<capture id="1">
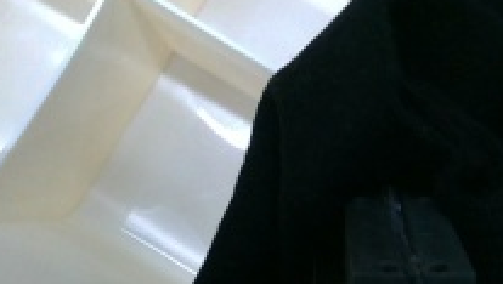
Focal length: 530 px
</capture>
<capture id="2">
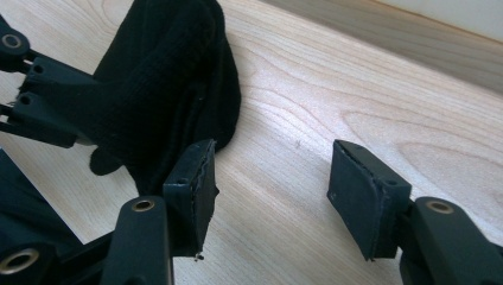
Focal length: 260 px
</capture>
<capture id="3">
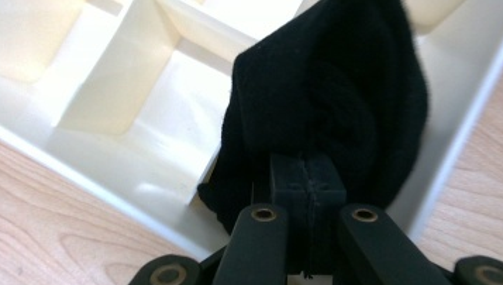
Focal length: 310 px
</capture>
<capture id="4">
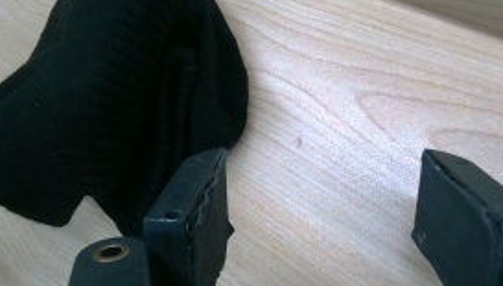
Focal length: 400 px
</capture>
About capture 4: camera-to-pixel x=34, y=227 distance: 0.17 meters
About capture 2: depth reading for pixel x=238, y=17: 0.16 meters
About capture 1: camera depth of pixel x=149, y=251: 0.17 meters
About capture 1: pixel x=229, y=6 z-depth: 0.17 meters
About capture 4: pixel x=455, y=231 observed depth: 0.08 meters
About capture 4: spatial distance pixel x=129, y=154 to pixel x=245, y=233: 0.05 meters
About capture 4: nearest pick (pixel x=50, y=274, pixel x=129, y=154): pixel x=129, y=154
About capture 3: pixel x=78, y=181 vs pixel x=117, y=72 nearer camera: pixel x=78, y=181
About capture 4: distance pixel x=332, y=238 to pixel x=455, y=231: 0.05 meters
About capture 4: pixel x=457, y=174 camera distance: 0.08 meters
